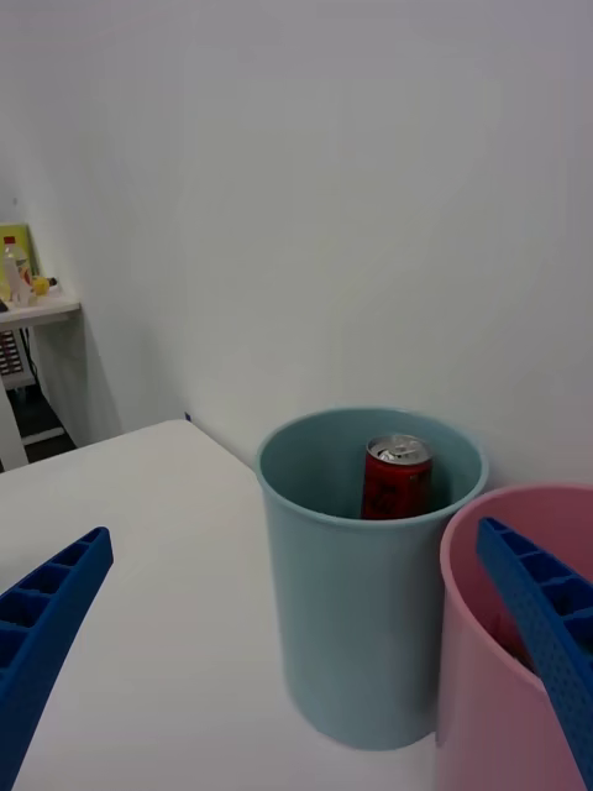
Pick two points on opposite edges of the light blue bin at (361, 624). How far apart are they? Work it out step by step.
Actual size ≈ 26.6 cm
Opposite edges: (317, 728), (384, 408)
Apparent size = √((384 − 317)² + (728 − 408)²) = 327 px
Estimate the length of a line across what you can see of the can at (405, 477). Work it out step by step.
Actual size ≈ 4.9 cm
Opposite edges: (365, 475), (429, 479)
Apparent size = √((429 − 365)² + (479 − 475)²) = 64 px
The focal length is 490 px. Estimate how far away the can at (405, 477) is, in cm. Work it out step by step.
Distance = focal length × actual size ÷ apparent size = 490 × 4.9 ÷ 64 = 37.5 cm
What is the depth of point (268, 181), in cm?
53.9
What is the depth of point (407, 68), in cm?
36.1
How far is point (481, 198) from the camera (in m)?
0.343
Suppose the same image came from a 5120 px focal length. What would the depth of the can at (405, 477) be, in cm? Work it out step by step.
Distance = focal length × actual size ÷ apparent size = 5120 × 4.9 ÷ 64 = 392.0 cm
